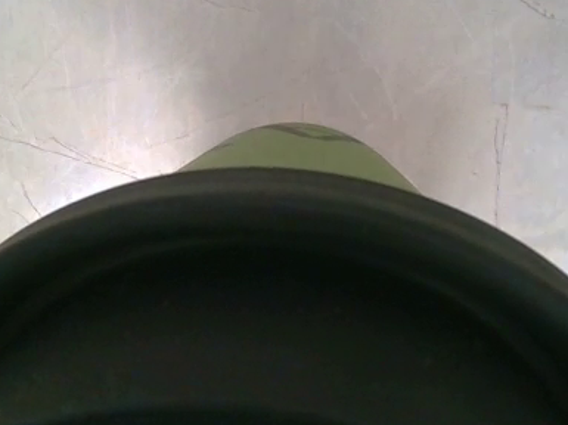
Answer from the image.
Prompt: Would you say the end effector should go up or down, in its camera view, to point directly at the black lid at (279,350)?
Response: That's a move up.

Prompt: How far to the side of the end effector does the black lid at (279,350) lie?
Response: Something like 0.2cm to the right.

